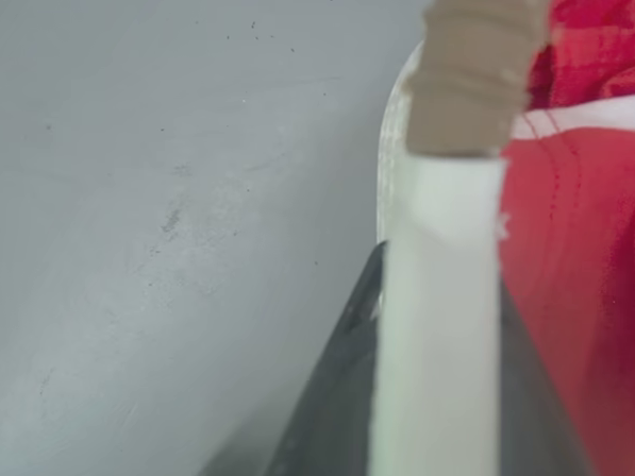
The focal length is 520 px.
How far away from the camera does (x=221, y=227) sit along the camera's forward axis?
1.560 feet

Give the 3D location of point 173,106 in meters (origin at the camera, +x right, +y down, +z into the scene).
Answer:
(-0.117, -0.111, 0.471)

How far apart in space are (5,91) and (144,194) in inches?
5.31

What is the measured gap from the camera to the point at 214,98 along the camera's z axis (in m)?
0.469

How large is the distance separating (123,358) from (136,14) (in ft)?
0.952

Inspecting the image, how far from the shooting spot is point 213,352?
1.562 ft

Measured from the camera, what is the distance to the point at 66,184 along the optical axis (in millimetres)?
484

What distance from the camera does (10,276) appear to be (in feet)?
1.616

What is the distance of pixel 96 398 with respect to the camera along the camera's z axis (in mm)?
498

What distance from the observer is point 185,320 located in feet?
1.595

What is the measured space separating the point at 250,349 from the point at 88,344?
0.455ft

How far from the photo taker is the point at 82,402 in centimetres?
50.0

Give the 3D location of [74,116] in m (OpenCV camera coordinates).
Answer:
(-0.195, -0.101, 0.477)

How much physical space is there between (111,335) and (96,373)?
3.5 cm

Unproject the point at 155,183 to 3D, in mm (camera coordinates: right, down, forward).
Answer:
(-133, -47, 480)

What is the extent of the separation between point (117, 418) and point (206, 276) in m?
0.144

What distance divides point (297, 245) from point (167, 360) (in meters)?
0.163

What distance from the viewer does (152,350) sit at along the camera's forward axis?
1.615 ft
